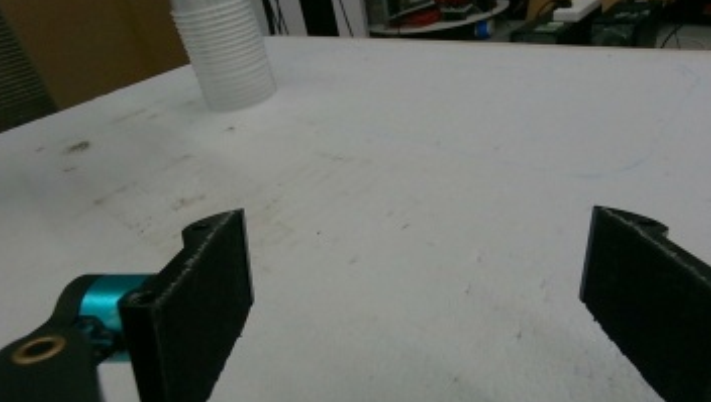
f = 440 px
How far is the spot at column 45, row 75 from me, looking through this camera? A rough figure will do. 147 centimeters, roughly.
How far is the spot at column 402, row 97 away from the spot at column 503, row 106? A rough figure will do. Approximately 9 centimeters.
Camera distance of the spot at column 190, row 312? A rough figure will do. Its depth is about 7 centimeters.
Not the pixel distance, the real one: how far is the spot at column 221, row 326 from the spot at column 45, row 75? A rough figure will do. They're about 175 centimeters apart.
Does the spot at column 110, row 144 or the spot at column 503, row 106 sit farther from the camera? I think the spot at column 110, row 144.
Depth estimate for the spot at column 402, row 97, please. A rough figure will do. About 36 centimeters from the camera.
Does the spot at column 205, row 192 fall at a range of less than 20 centimeters from the camera? (Y/N) N
distance from camera to the spot at column 221, row 326? A rough figure will do. Around 8 centimeters.
